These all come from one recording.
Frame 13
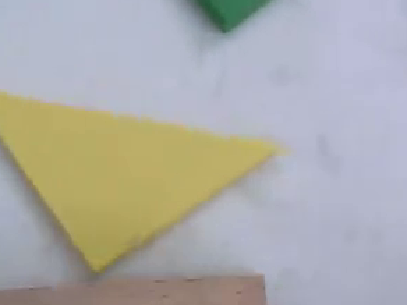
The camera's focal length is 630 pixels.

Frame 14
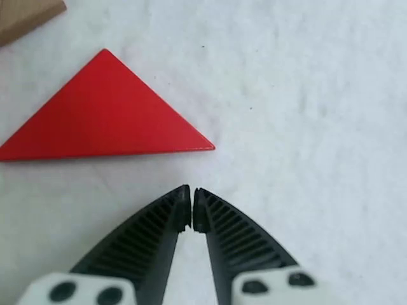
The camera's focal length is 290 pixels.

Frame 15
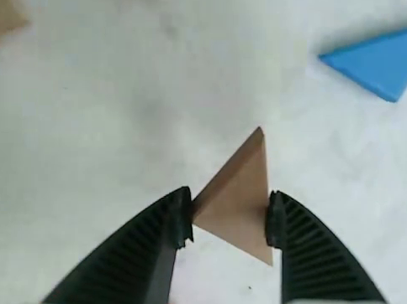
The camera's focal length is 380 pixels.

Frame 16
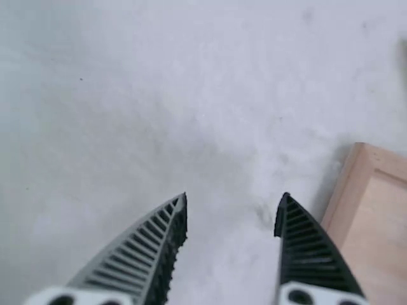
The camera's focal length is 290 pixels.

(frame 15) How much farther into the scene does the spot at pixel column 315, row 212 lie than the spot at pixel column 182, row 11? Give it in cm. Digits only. 2.7
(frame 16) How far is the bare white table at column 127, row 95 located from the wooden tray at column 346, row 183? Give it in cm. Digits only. 11.2
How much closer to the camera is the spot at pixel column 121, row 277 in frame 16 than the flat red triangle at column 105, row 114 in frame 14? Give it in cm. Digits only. 4.1
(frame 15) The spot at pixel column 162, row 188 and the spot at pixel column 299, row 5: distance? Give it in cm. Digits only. 9.4
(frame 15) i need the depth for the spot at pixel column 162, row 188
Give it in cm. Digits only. 16.4
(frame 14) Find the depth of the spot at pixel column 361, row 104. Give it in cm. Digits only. 15.7
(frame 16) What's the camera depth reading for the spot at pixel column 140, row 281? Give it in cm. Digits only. 8.6
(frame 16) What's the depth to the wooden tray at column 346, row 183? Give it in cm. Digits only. 13.4
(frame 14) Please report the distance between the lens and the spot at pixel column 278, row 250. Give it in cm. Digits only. 8.9
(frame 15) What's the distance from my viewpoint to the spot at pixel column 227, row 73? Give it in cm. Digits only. 15.6
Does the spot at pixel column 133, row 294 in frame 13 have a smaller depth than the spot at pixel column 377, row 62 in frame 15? No.
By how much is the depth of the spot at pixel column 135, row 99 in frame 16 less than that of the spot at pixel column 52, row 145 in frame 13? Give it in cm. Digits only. 3.8
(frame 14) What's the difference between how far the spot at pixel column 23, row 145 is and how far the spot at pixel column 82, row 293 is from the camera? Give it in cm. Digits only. 5.1
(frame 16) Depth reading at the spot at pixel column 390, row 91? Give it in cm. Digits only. 13.9
